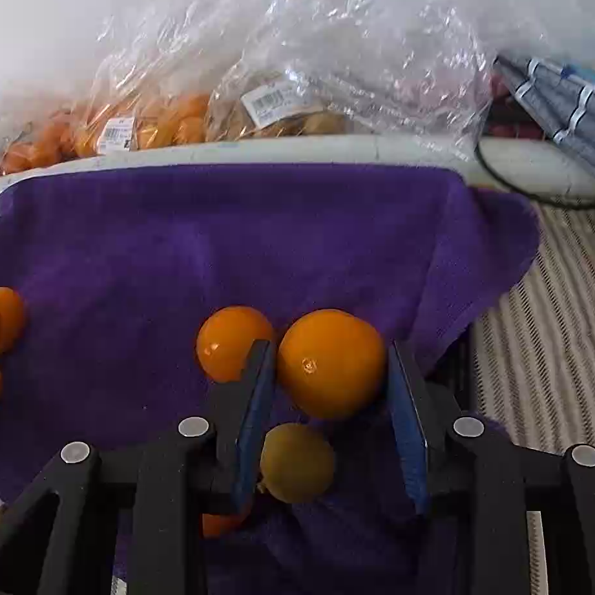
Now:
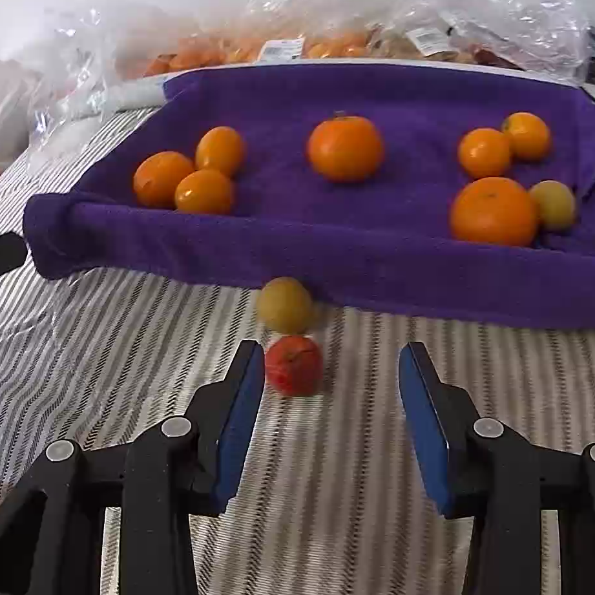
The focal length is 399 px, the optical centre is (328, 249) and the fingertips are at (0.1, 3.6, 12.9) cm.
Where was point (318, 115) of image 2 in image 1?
[113, 244]
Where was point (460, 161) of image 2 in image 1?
[198, 355]
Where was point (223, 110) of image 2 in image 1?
[37, 235]
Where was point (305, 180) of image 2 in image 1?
[72, 354]
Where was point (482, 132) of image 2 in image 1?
[226, 318]
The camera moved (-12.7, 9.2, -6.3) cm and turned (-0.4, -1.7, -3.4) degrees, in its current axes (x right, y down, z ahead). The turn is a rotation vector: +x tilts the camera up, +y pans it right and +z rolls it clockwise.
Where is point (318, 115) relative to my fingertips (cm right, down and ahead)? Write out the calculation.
In image 1: (113, 244)
Lens distortion: too large to triangulate
Estimated depth: about 30.4 cm
Right of the camera: about -0.8 cm
Down from the camera: about -10.6 cm
From the fingertips = (right, down, depth) - fingertips = (-0.8, -10.6, 30.4) - (0.1, 3.6, 12.9) = (-0.9, -14.2, 17.5) cm
Between the fingers? no
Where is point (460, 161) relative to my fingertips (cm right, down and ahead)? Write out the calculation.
In image 1: (198, 355)
Lens distortion: small
With the camera's turn undone = (198, 355) rotated by (0.4, 1.7, 3.4) degrees = (205, 344)
Disparity in x = 205 - 460 = -255 px
Pixels from centre = 205 - 328 = -123 px
Depth = (focal length * move right - pixels from centre * move ahead) / disparity = (399 * (-12.7) - (-123) * (-6.3)) / (-255) = (-5067.3 - 774.9) / (-255) = -5842.2 / (-255) = 22.9 cm
Right of the camera: about 8.0 cm
Down from the camera: about -5.3 cm
From the fingertips = (right, down, depth) - fingertips = (8.0, -5.3, 22.9) - (0.1, 3.6, 12.9) = (7.9, -8.9, 10.0) cm
Between the fingers? no
